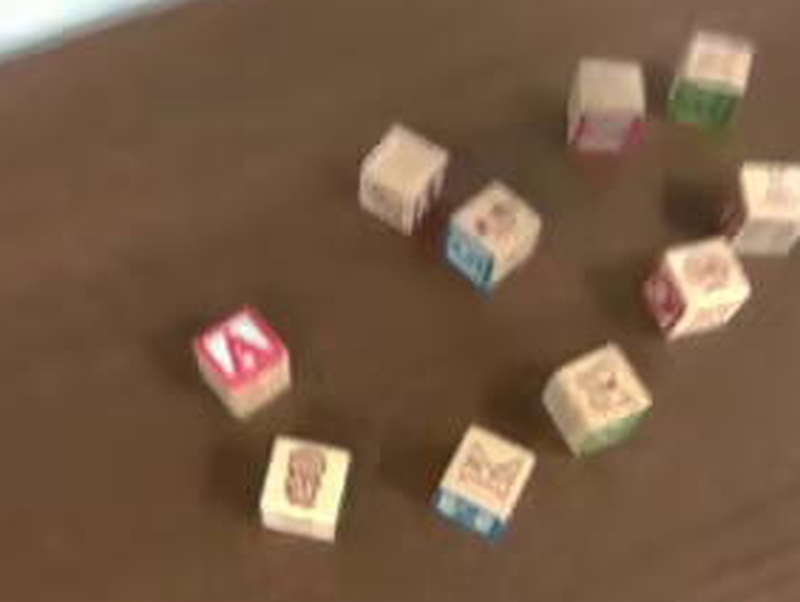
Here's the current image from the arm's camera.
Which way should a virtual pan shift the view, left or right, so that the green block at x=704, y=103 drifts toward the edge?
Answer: Left.
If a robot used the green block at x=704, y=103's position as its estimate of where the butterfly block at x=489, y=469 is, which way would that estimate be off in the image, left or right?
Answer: Right.
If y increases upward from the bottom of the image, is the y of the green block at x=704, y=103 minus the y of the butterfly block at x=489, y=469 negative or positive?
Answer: Positive.
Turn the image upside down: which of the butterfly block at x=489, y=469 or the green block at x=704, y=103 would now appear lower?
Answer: The green block.
